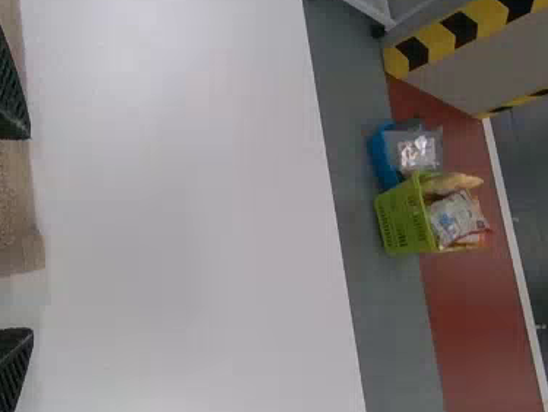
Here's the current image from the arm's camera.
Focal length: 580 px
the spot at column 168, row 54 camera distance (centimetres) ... 29
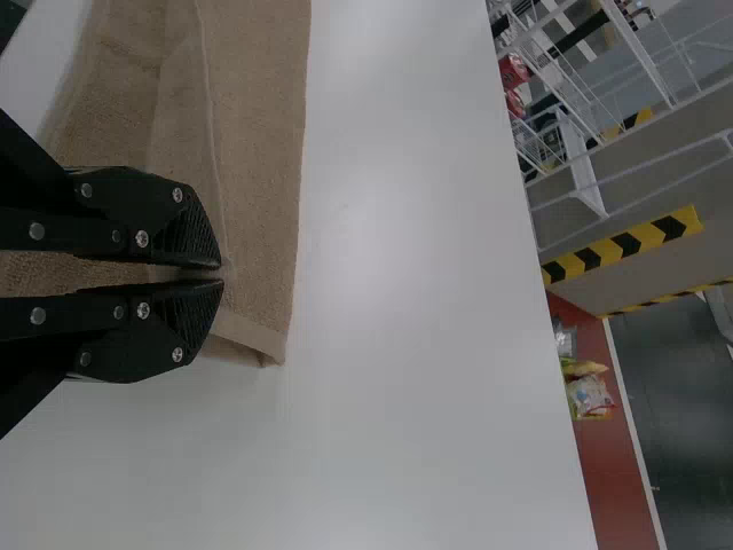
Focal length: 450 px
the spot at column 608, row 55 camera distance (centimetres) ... 254
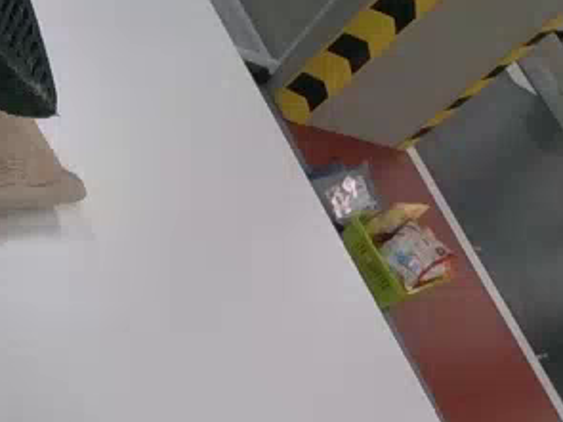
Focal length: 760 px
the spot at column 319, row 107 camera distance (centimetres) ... 253
